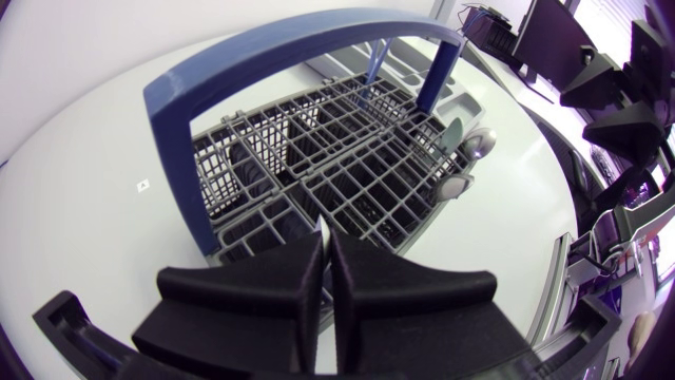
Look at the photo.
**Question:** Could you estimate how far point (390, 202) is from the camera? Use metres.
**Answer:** 0.164 metres.

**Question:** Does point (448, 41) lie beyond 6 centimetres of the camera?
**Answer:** Yes.

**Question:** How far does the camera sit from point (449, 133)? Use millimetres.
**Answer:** 180 millimetres.

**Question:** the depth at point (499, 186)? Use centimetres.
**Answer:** 35.5 centimetres.

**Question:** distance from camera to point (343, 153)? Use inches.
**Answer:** 6.7 inches.

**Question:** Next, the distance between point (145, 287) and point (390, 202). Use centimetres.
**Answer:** 25.5 centimetres.

